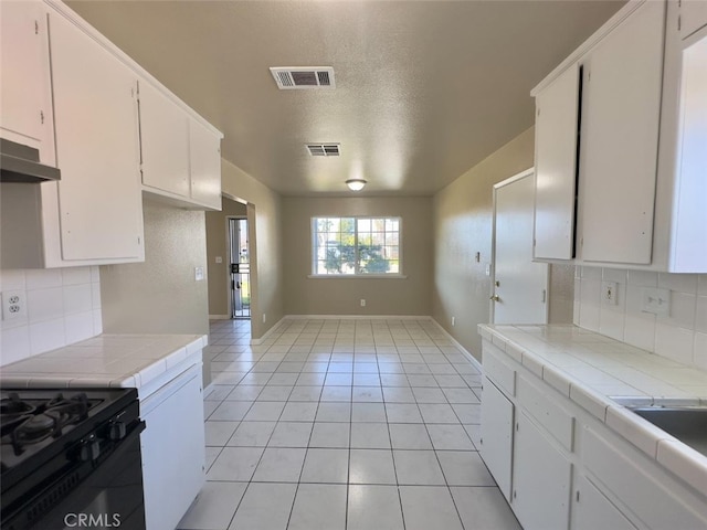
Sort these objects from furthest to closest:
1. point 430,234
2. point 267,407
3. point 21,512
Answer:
point 430,234 → point 267,407 → point 21,512

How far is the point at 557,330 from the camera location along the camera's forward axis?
1914 millimetres

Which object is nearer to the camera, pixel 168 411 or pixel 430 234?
pixel 168 411

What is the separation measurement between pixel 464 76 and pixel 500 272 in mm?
1988

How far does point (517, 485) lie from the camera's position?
5.17ft

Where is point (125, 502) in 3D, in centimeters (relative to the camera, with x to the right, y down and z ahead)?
(-82, 85, 115)

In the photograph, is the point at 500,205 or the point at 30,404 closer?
the point at 30,404

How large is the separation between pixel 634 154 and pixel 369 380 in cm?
295

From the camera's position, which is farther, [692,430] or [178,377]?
[178,377]

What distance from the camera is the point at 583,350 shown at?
1.54 meters

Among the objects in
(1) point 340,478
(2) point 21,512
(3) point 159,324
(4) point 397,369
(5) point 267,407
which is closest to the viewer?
(2) point 21,512

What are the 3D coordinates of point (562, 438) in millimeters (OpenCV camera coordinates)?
(809, 672, 1236)

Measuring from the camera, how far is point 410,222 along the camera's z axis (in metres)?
6.25

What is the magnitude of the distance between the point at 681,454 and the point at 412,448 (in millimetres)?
1785

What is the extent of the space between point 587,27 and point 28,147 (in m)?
2.29

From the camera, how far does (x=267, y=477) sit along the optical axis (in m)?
2.02

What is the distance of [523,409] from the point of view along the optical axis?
154cm

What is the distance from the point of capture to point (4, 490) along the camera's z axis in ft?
2.50

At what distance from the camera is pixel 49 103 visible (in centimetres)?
120

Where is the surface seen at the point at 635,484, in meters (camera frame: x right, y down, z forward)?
(0.81, 0.63, 0.92)

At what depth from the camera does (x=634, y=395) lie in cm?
108

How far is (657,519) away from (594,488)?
0.24 meters

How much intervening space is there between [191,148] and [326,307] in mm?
4506
